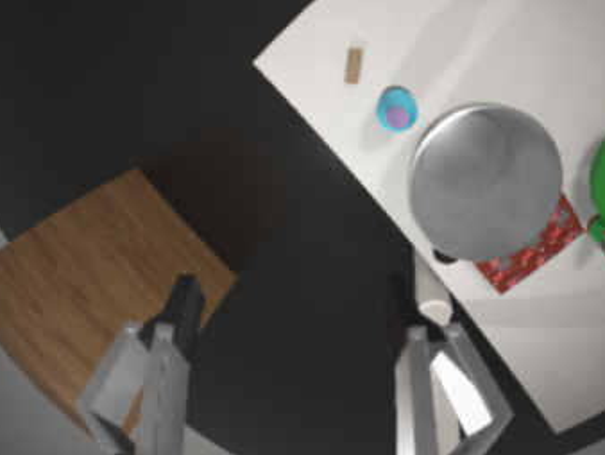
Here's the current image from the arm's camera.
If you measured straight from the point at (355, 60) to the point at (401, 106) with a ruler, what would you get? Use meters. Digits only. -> 0.18
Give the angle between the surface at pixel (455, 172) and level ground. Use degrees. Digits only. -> 0
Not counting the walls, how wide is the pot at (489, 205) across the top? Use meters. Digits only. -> 0.24
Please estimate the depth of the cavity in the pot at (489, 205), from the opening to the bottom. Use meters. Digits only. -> 0.17
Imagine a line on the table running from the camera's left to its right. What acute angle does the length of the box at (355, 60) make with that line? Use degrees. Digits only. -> 85
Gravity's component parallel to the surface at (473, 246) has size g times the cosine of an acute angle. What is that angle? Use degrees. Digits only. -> 4
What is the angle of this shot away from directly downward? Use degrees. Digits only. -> 34
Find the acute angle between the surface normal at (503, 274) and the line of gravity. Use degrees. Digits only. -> 0
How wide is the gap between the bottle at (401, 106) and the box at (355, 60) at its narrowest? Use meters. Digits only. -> 0.05
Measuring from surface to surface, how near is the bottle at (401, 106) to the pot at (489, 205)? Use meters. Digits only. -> 0.02
